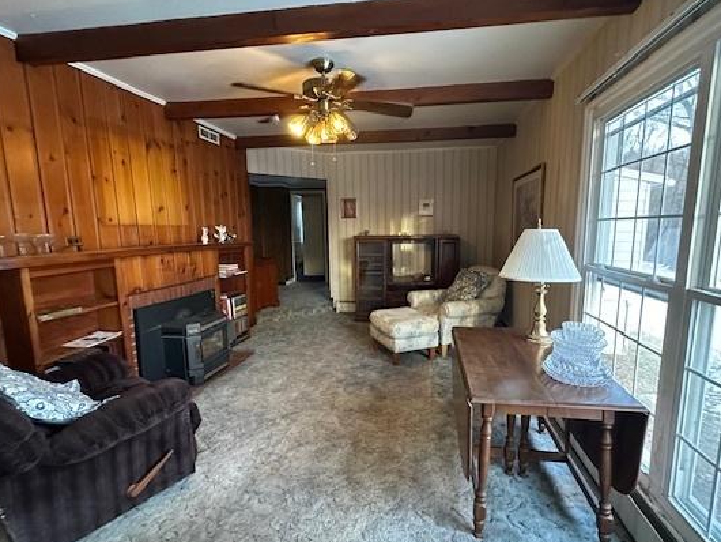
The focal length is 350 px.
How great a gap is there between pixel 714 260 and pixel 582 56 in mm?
1673

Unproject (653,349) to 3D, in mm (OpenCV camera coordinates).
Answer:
(1307, 349, 1492)

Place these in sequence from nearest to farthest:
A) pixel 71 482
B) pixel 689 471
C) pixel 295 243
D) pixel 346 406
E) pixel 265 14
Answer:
pixel 689 471 < pixel 71 482 < pixel 265 14 < pixel 346 406 < pixel 295 243

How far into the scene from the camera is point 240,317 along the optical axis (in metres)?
4.37

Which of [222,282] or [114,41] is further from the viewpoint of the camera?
[222,282]

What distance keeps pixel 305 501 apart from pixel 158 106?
358 cm

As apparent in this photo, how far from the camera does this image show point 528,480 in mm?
1840

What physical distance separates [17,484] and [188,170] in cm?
316

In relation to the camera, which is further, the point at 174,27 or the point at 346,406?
the point at 346,406

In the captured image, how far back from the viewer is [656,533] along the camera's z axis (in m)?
1.31

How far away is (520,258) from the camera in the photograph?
1.78m

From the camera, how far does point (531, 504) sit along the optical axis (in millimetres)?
1663

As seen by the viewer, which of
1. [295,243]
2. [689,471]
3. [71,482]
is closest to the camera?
[689,471]

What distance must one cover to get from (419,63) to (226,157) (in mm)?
2909

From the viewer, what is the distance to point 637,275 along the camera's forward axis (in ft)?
5.26

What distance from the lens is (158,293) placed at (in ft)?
10.3

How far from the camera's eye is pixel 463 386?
1.81 meters

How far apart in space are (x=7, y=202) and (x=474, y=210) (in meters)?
4.86

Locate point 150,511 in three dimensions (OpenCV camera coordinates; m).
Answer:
(-1.02, 1.18, 1.76)

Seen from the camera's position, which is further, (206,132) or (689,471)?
(206,132)

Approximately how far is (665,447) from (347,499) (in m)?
1.44

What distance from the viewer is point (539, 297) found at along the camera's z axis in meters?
1.93

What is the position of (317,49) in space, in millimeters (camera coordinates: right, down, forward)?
(-262, -1400, 2295)
